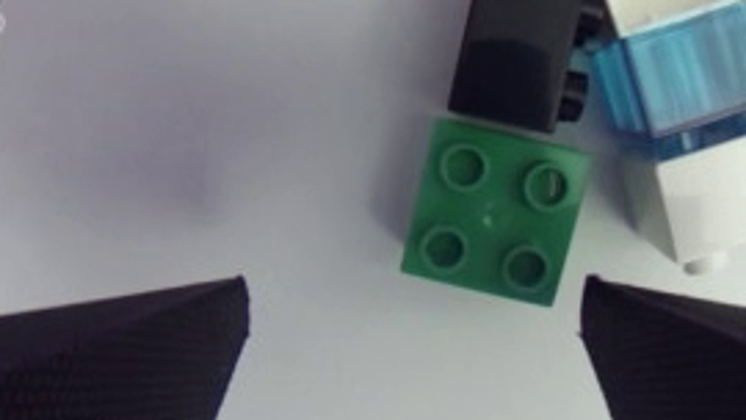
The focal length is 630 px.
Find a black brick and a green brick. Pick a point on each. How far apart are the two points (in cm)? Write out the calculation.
Black brick: pixel (526, 37), depth ≈ 10.7 cm
Green brick: pixel (498, 208), depth ≈ 12.0 cm
Difference in the image plane ≈ 3.1 cm
Depth difference = 12.0 − 10.7 = 1.3 cm
Total distance = √(difference in the image plane² + depth difference²) = √(3.1² + 1.3²) = 3.4 cm
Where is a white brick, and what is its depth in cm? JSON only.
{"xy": [725, 192], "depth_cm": 10.4}
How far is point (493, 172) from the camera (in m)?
0.120
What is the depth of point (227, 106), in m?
0.145
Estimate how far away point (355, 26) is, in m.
0.142
